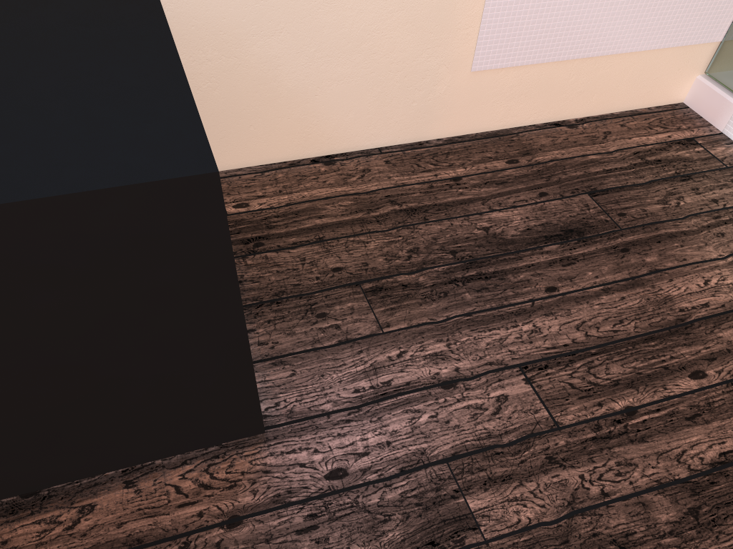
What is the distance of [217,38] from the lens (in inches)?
72.5

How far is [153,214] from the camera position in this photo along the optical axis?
2.87ft

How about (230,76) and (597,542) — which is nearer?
(597,542)

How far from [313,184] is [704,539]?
4.97ft

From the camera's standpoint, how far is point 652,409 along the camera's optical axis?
1.60 metres

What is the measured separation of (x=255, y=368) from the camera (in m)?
1.63

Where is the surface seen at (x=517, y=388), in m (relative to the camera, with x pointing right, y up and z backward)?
(0.39, -0.23, -1.63)

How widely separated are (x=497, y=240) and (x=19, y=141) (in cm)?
144

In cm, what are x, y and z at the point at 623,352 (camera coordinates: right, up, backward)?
(70, -14, -172)

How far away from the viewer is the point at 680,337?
177 cm

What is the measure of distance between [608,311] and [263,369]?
3.24ft

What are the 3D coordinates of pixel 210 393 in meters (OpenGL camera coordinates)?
(-0.32, -0.19, -1.29)

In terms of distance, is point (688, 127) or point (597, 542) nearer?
point (597, 542)

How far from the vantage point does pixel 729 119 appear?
248cm

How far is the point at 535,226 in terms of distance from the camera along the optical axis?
206 centimetres

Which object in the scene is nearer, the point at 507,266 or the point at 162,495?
the point at 162,495

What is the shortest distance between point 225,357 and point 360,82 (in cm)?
125

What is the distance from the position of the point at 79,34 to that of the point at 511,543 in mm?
1310

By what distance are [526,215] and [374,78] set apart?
2.24 ft

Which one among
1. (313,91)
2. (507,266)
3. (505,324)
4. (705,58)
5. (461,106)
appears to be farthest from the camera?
(705,58)

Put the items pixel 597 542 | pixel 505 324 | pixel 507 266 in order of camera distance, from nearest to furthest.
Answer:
pixel 597 542 → pixel 505 324 → pixel 507 266

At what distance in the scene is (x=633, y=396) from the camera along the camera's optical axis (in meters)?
1.63

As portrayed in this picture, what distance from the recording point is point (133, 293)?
986mm
